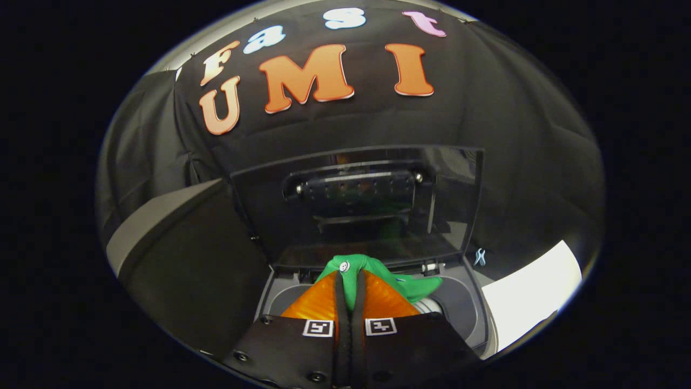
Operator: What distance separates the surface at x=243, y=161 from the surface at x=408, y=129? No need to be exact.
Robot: 83 centimeters
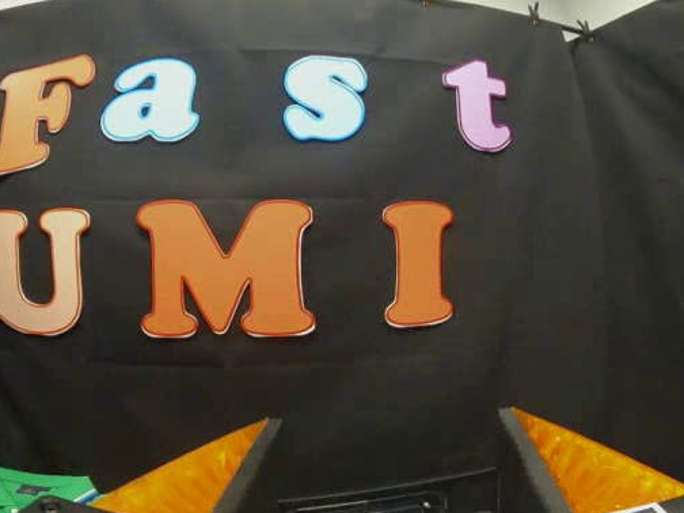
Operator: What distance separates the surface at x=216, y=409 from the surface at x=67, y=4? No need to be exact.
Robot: 136 centimeters
